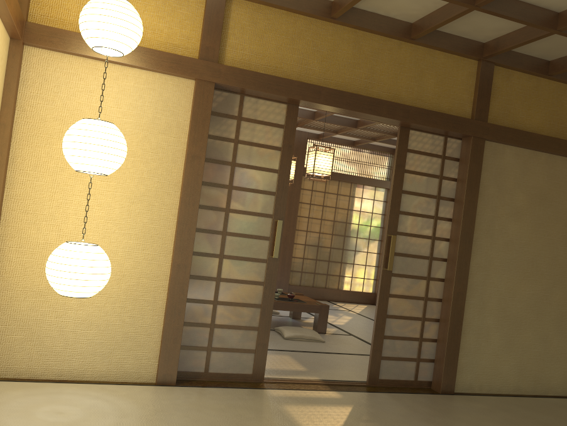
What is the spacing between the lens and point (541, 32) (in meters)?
4.22

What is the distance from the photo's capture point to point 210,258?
14.1 ft

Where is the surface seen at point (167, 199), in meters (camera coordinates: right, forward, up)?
(-0.84, 4.04, 0.10)

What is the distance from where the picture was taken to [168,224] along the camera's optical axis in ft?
13.3

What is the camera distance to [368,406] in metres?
4.11

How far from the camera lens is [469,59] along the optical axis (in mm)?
4882

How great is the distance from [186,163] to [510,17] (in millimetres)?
2512

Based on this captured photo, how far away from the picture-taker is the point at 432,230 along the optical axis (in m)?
4.94

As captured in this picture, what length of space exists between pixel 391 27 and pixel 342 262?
6.35 metres

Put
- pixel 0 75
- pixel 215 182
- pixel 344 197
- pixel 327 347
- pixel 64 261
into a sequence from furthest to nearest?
pixel 344 197 > pixel 327 347 > pixel 215 182 > pixel 0 75 > pixel 64 261

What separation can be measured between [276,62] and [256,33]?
0.85 ft

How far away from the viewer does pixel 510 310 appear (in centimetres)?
508

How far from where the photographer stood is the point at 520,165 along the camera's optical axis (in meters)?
5.08

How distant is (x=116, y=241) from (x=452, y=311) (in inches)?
113

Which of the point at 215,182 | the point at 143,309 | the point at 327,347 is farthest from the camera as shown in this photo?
the point at 327,347

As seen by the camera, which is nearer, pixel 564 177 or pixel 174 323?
pixel 174 323

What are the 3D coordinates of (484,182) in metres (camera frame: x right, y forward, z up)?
(1.77, 4.96, 0.27)

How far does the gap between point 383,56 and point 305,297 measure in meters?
3.75

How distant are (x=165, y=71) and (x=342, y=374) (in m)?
2.98

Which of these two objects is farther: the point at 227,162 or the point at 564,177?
the point at 564,177

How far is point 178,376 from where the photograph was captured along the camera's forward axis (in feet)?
13.8

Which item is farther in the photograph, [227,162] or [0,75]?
[227,162]

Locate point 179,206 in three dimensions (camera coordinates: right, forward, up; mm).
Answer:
(-756, 4039, 50)
